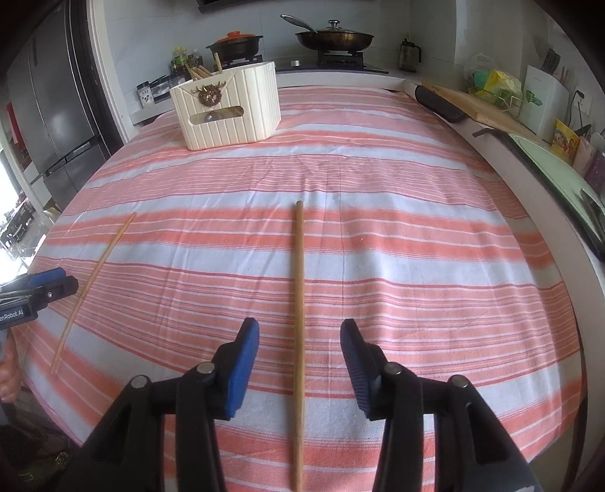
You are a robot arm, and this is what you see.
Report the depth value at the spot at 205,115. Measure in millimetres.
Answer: 291
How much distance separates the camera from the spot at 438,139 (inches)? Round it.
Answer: 13
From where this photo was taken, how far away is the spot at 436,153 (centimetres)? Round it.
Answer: 29
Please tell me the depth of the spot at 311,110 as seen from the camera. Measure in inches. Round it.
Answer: 16
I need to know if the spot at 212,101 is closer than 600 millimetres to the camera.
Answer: Yes
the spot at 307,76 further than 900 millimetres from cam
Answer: No
